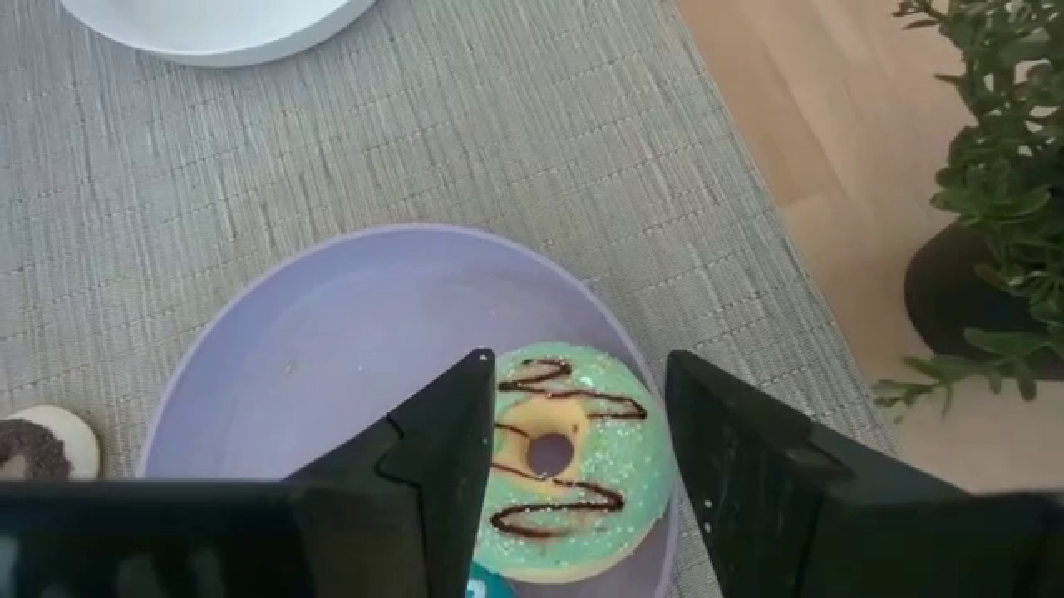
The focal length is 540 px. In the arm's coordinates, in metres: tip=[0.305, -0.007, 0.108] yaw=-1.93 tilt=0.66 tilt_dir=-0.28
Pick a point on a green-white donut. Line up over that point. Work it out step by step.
Green-white donut: at (557, 452)
Where the gripper would land: (575, 424)
Offset right in the image: about -0.006 m
Offset up in the image: about -0.010 m
Image right, in the arm's axes = (cos(yaw), sin(yaw)) = (cos(-1.93), sin(-1.93)) = (-0.352, -0.936)
Image up, in the arm's axes = (-sin(yaw), cos(yaw)) = (0.936, -0.352)
Move = offset right * image right + offset up * image up = -0.006 * (-0.352, -0.936) + (-0.010) * (0.936, -0.352) = (-0.007, 0.009) m
Goal = tip + move = (0.305, -0.007) + (-0.007, 0.009) = (0.298, 0.002) m
Distance to move = sqrt((-0.007)^2 + 0.009^2) = 0.011 m
Lined up already (within 0.02 m)? 0.011 < 0.02, so yes
